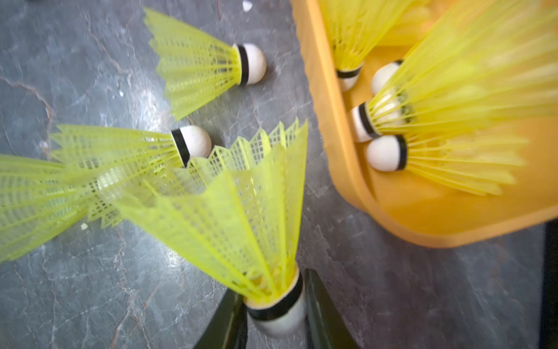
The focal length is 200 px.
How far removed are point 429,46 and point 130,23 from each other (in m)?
0.224

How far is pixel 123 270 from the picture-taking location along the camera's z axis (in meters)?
0.151

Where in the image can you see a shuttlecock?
(242,211)

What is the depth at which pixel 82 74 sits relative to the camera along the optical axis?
6.35 inches

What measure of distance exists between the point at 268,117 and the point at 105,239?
157 millimetres

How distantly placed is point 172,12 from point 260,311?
0.722 ft

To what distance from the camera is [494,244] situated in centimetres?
17.2

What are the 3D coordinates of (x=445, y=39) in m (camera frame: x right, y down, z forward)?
(0.088, -0.063, 0.100)

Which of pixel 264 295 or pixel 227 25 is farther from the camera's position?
pixel 227 25

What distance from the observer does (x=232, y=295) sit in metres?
0.073

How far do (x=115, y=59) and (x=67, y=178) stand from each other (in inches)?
3.93

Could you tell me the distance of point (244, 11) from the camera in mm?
175

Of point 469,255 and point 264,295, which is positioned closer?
point 264,295

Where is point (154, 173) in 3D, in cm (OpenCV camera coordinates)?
(-8.4, 0.2, 13.6)

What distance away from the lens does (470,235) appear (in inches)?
4.02

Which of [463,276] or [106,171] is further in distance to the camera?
[463,276]

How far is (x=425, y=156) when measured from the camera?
0.451 ft

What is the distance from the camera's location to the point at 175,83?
0.122 metres
